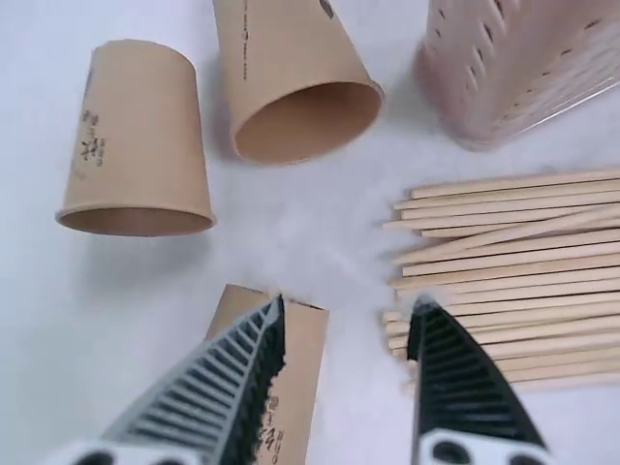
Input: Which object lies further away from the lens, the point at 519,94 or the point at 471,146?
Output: the point at 471,146
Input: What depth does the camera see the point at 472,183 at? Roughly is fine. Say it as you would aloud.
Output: two hundred thirteen millimetres
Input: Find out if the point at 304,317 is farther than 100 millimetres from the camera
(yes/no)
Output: yes
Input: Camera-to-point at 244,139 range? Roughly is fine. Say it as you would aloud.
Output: two hundred eleven millimetres
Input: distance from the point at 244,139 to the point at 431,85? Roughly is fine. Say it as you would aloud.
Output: ninety-four millimetres
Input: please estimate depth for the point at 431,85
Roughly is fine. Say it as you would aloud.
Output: two hundred fifteen millimetres
